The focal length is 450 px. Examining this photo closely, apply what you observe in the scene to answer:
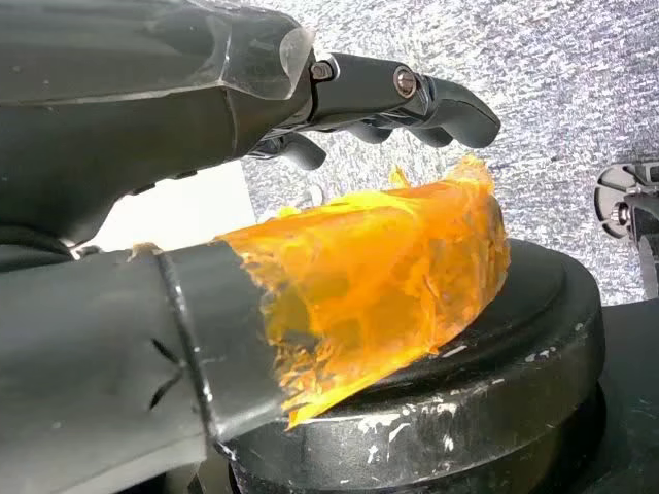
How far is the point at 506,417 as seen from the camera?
80mm

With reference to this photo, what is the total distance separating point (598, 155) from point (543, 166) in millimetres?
73

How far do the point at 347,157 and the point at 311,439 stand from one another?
0.74 metres

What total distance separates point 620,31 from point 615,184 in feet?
0.54

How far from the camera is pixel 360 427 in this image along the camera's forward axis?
0.261 feet

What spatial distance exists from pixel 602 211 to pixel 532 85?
0.18 metres

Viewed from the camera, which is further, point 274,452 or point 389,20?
point 389,20

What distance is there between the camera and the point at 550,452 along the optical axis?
0.09 metres

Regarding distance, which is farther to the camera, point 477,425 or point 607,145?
point 607,145

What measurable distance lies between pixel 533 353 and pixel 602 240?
0.54 m

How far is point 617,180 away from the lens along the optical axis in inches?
18.87

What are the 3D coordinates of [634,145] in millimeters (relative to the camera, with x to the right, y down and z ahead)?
(346, -115, 468)

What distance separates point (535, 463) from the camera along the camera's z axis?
8.9 cm

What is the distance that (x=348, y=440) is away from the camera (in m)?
0.08

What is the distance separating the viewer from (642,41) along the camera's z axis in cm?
43.5

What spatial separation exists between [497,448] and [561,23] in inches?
22.13

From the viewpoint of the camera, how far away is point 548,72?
52.0cm

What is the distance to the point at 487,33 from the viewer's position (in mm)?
567

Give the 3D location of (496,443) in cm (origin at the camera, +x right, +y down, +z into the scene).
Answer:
(3.1, 3.7, 8.0)

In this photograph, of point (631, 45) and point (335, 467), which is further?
point (631, 45)

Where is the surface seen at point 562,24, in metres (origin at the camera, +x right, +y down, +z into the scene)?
(0.272, -0.260, 0.490)

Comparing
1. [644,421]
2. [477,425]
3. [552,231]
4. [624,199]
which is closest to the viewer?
[477,425]

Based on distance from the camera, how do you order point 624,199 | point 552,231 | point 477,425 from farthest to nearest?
point 552,231
point 624,199
point 477,425
